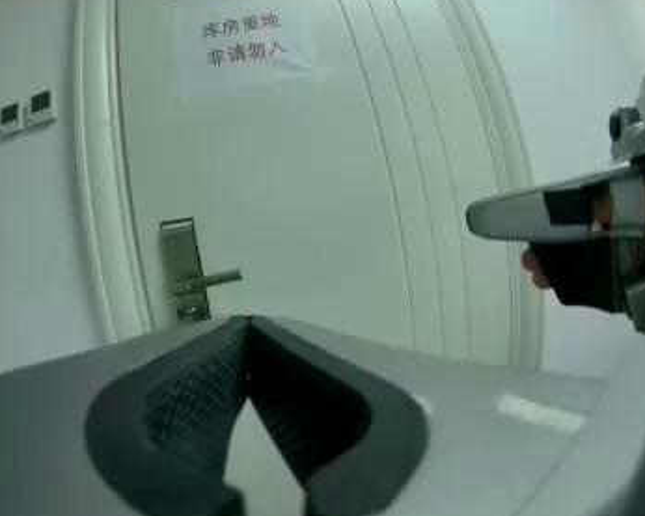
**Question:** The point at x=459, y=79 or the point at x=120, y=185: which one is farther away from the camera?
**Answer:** The point at x=459, y=79

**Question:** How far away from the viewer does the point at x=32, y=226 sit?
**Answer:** 38.4cm

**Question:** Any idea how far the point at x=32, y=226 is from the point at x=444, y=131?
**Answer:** 89.9cm

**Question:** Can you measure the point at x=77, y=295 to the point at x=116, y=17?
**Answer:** 61.1cm

